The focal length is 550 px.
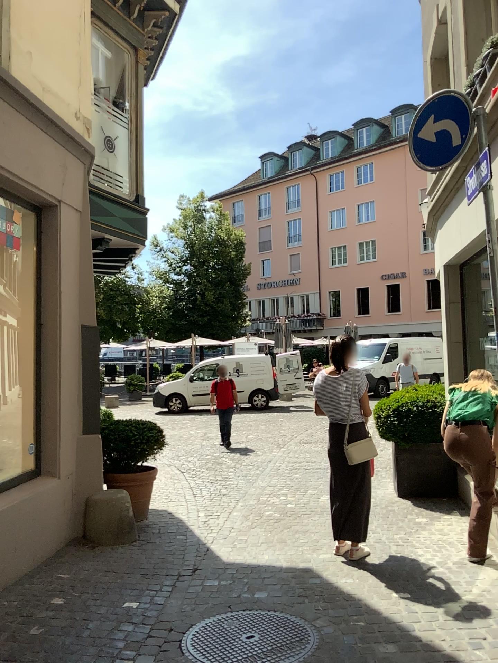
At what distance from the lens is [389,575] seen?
3.69 metres

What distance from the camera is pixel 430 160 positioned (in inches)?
157

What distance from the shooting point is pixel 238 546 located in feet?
14.5

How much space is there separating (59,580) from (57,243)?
2595 mm

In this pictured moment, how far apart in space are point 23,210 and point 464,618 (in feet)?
13.6

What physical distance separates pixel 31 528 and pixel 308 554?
6.78 feet

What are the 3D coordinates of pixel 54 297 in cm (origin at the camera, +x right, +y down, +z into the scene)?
(-163, -26, 459)

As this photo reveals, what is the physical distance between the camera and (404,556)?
13.1 ft

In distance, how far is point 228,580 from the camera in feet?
12.2

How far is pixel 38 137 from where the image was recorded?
4293mm

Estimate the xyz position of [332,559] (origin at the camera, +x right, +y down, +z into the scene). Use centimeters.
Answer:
(61, 171, 409)

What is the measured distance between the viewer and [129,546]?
14.7ft

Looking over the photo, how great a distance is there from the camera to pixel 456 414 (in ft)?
13.1

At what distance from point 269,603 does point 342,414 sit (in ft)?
4.87

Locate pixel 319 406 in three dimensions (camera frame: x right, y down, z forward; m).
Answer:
(0.55, 0.61, 4.38)

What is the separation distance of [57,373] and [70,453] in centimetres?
69

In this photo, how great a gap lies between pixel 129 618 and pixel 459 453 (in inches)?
97.5

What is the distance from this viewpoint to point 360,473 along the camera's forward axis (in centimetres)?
424
